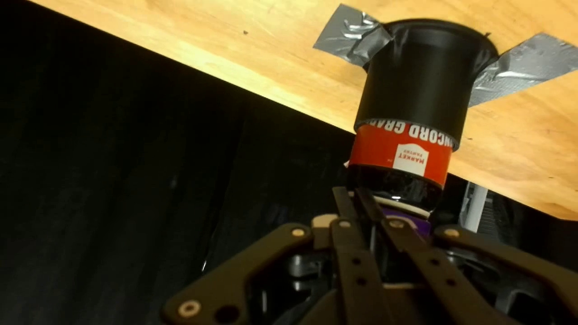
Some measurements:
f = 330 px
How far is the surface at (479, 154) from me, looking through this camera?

431 mm

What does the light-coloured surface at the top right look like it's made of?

Wood

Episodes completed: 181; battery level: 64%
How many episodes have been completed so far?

181 episodes

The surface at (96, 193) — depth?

675 mm

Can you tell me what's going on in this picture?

A dark gripper is at a bottle with a red label that sits partly inside a black cylindrical holder, which is taped to a wooden surface.

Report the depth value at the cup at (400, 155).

219 mm

